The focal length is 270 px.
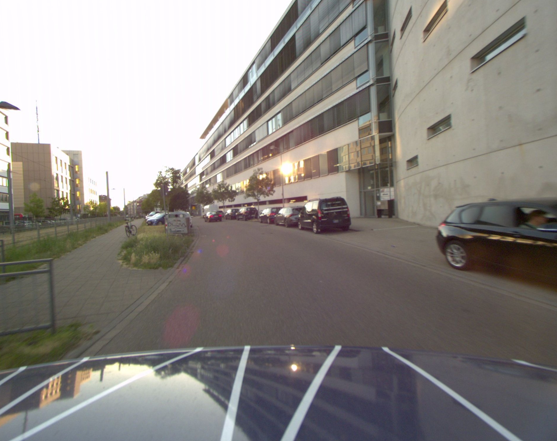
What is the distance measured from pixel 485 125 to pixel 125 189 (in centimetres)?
5340

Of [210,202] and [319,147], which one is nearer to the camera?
[319,147]

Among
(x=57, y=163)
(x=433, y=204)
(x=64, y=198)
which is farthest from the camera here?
(x=57, y=163)

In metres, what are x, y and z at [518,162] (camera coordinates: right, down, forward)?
(6.82, -1.67, 8.55)

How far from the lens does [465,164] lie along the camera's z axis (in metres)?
10.8

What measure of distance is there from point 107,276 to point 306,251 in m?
6.45

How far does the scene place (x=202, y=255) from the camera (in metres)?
10.0

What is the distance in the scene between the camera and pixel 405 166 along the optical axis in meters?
17.5

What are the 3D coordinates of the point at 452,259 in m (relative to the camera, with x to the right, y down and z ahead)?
(3.63, 0.80, 6.22)

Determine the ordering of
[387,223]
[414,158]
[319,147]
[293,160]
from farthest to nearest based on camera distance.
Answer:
1. [293,160]
2. [319,147]
3. [387,223]
4. [414,158]

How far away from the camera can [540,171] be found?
794cm

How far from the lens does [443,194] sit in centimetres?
1247

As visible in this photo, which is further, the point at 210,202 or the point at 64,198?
the point at 64,198

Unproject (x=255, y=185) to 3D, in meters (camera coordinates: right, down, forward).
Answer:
(-2.60, -3.77, 28.42)

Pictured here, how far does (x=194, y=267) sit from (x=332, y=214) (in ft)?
25.7

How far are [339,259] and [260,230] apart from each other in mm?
11759

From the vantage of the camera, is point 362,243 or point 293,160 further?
point 293,160

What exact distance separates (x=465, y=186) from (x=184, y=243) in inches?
438

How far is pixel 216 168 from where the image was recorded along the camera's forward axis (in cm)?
6306

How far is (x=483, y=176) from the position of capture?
9.89 metres

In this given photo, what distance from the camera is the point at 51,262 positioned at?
852cm

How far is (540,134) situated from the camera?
784cm

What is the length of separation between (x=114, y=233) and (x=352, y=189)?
19901mm
